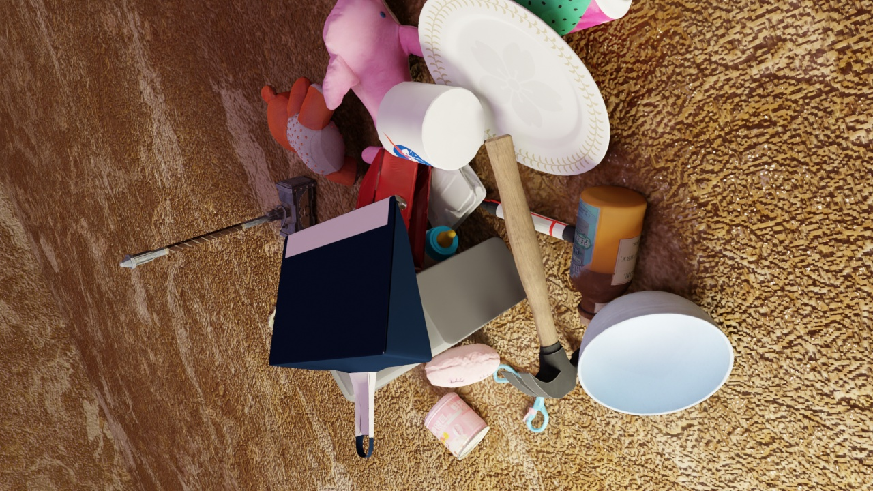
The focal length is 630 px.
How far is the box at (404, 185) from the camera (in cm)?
82.4
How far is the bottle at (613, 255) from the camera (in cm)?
68.4
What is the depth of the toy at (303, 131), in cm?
92.2
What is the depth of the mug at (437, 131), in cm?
73.5
